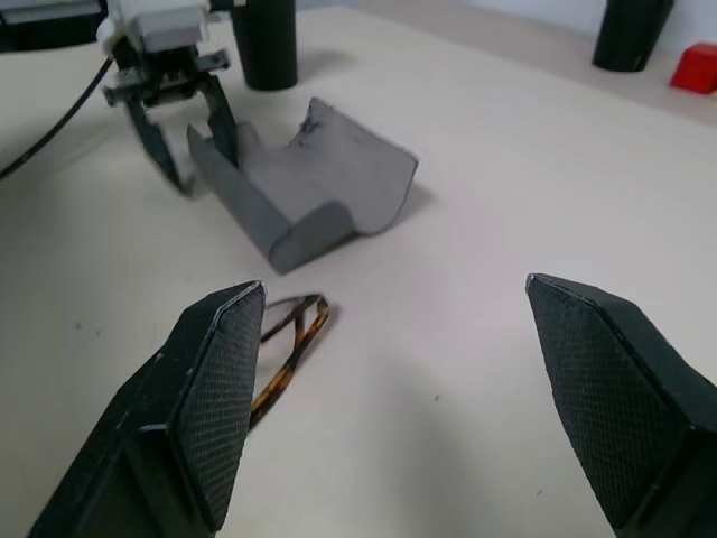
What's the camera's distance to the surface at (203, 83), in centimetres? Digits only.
33.9

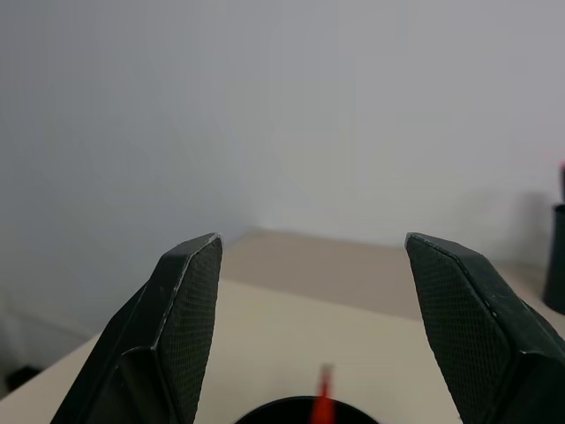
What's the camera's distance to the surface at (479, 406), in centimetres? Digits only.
6.5

